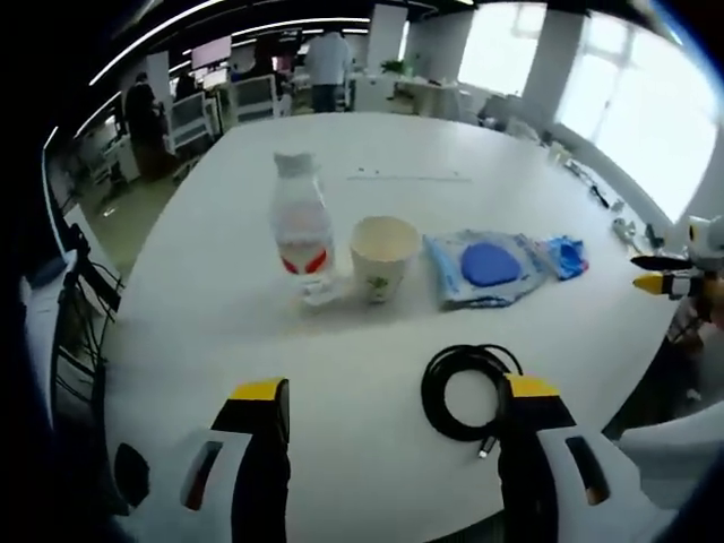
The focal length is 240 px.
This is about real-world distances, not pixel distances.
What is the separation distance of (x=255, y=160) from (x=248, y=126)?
410 millimetres

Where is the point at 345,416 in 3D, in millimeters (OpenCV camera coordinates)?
(-38, 130, 200)

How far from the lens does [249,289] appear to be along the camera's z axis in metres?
0.271

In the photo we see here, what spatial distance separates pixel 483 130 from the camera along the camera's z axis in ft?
3.010

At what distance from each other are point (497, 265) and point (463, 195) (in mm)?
207

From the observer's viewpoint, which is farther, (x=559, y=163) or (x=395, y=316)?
(x=559, y=163)

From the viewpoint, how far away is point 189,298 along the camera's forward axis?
0.248m

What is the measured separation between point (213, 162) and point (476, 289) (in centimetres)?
72.0

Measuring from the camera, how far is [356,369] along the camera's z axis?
9.11 inches

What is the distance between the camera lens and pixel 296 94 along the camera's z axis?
224.6cm

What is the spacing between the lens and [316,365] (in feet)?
0.748

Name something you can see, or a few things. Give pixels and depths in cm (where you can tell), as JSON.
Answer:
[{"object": "clear water bottle", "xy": [302, 232]}, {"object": "paper cup", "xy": [382, 258]}, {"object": "blue packet", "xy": [561, 253], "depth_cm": 37.4}, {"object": "blue disc", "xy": [487, 266], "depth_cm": 32.5}, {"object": "black cable coil", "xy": [467, 390]}]

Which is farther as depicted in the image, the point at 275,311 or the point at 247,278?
the point at 247,278

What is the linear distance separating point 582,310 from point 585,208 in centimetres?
54.8

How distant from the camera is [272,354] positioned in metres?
0.227

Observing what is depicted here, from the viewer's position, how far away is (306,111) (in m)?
2.273

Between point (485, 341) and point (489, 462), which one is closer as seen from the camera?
point (489, 462)

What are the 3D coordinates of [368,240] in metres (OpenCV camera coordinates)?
(-0.018, -0.041, 0.247)
